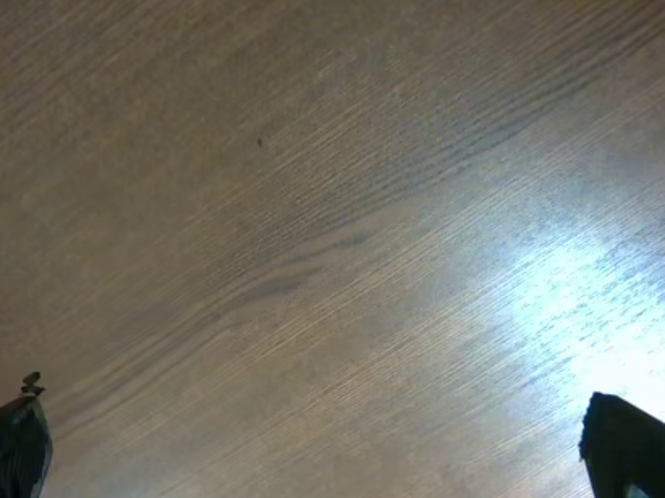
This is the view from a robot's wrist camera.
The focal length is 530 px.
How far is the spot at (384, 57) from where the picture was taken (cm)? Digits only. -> 30.2
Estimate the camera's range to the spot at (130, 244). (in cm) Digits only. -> 31.3
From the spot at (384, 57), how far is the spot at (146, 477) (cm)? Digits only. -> 31.5
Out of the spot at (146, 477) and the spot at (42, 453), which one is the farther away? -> spot at (146, 477)
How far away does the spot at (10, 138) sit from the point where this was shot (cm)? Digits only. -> 28.9
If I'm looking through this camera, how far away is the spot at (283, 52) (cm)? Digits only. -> 29.5
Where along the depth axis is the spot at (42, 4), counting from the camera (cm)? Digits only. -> 27.3
